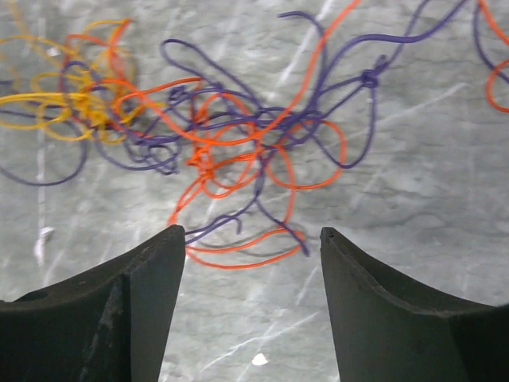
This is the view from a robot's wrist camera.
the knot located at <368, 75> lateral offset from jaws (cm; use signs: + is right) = 6.3
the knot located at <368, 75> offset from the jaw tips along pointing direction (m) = 0.087
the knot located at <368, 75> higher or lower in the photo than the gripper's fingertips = higher
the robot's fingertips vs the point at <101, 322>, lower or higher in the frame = higher
